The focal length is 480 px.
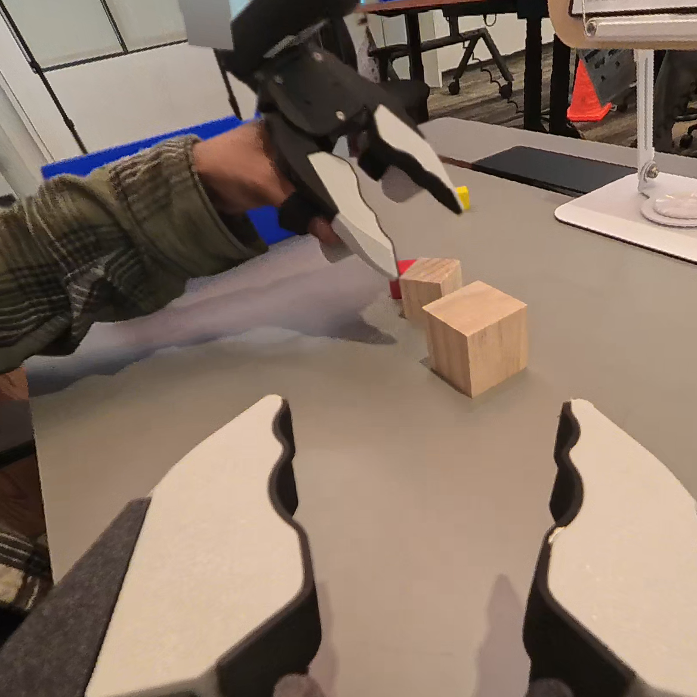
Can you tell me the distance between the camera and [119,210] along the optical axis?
39.4 centimetres

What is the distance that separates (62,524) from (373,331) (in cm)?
25.6

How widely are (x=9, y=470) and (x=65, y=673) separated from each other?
949 millimetres

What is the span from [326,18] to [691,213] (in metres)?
0.37

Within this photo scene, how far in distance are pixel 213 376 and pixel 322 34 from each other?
50.07 inches

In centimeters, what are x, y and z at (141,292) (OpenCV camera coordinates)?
(-15.8, -3.7, 43.1)

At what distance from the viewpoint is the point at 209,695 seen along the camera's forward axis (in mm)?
57

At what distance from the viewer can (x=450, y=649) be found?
0.19 meters

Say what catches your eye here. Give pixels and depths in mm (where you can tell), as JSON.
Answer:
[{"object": "orange cone", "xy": [588, 96]}, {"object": "black mat", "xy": [548, 169], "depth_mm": 657}]

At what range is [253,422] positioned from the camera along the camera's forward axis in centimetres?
11.4

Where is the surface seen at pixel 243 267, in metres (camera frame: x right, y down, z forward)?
(-0.110, -0.081, 0.591)

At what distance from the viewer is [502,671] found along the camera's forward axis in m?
0.17

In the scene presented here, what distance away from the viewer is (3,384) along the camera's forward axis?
0.86 m

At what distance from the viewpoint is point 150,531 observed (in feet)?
0.27

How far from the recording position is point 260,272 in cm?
56.8
